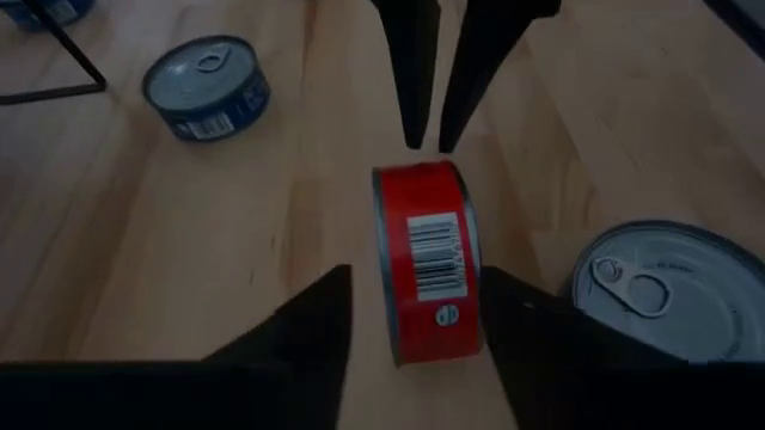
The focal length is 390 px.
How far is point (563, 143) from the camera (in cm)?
25.2
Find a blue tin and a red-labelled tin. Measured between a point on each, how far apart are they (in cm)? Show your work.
Blue tin: at (206, 85), depth ~ 27.5 cm
Red-labelled tin: at (423, 208), depth ~ 13.5 cm
Difference in the image plane ~ 16.9 cm
Depth difference = 27.5 - 13.5 = 14.0 cm
Distance = sqrt(difference in the image plane**2 + depth difference**2) = sqrt(16.9**2 + 14.0**2) = 21.9 cm
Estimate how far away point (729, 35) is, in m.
0.292
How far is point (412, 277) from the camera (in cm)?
13.0
